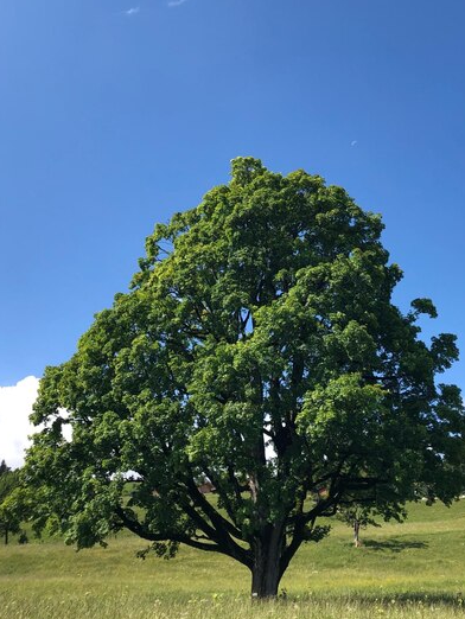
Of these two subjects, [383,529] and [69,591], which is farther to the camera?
[383,529]

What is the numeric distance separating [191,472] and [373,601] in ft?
23.2

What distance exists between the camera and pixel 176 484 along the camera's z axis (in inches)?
754

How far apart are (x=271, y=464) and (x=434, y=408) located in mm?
6055

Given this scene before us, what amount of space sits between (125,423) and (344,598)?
10.7 meters

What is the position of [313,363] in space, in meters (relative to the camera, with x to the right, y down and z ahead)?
(2.64, 1.75, 17.91)

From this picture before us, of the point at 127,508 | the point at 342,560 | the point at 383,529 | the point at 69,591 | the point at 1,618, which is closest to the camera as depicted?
the point at 1,618

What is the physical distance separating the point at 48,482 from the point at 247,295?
9.65 meters

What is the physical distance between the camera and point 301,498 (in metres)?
20.5

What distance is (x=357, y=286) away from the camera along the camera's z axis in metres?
18.9

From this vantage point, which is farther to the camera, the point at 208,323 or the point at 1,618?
the point at 208,323

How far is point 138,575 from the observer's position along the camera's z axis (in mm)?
43368

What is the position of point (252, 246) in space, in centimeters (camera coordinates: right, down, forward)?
(73, -236, 2049)

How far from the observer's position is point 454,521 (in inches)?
2886

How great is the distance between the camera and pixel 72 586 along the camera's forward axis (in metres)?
36.2

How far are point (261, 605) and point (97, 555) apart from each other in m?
44.9

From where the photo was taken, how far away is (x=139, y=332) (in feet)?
66.0

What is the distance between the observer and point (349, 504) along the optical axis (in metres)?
21.6

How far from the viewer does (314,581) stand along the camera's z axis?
119 feet

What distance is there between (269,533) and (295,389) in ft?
19.7

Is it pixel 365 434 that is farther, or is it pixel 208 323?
pixel 208 323

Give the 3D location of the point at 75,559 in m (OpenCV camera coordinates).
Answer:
(-14.24, 22.65, 50.81)

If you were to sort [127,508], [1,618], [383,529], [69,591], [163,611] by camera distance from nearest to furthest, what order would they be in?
1. [1,618]
2. [163,611]
3. [127,508]
4. [69,591]
5. [383,529]
